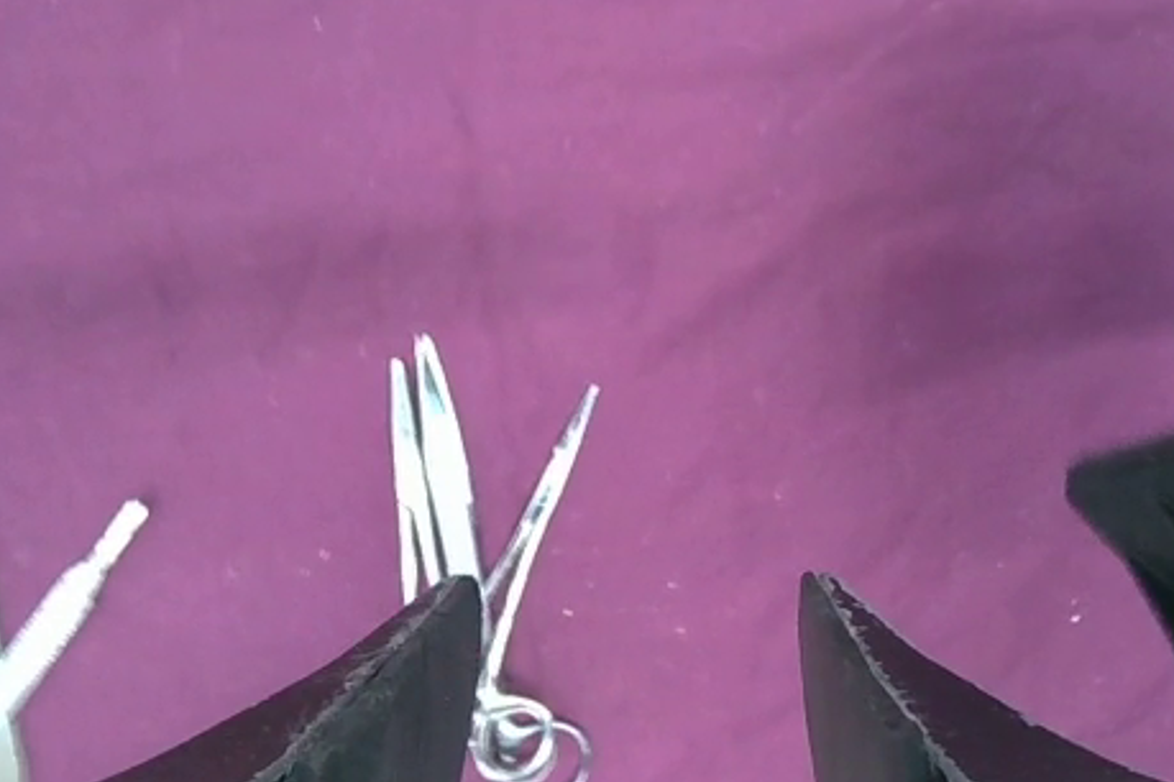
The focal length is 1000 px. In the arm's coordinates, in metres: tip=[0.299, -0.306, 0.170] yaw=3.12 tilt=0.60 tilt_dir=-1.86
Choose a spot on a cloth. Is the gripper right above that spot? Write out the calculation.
Cloth: pixel (911, 164)
Where the gripper would land: (570, 369)
Offset right in the picture: about 0.103 m
Offset up in the picture: about 0.058 m
Picture right, in the arm's axes = (cos(yaw), sin(yaw)) = (cos(3.12), sin(3.12)) = (-1.000, 0.022)
Picture up, in the arm's axes = (-sin(yaw), cos(yaw)) = (-0.022, -1.000)
Move = offset right * picture right + offset up * picture up = 0.103 * (-1.000, 0.022) + 0.058 * (-0.022, -1.000) = (-0.104, -0.056) m
Target = tip + move = (0.299, -0.306) + (-0.104, -0.056) = (0.195, -0.362) m
Distance to move = sqrt((-0.104)^2 + (-0.056)^2) = 0.118 m
Lined up (within 0.02 m)? 0.118 >= 0.02, so no
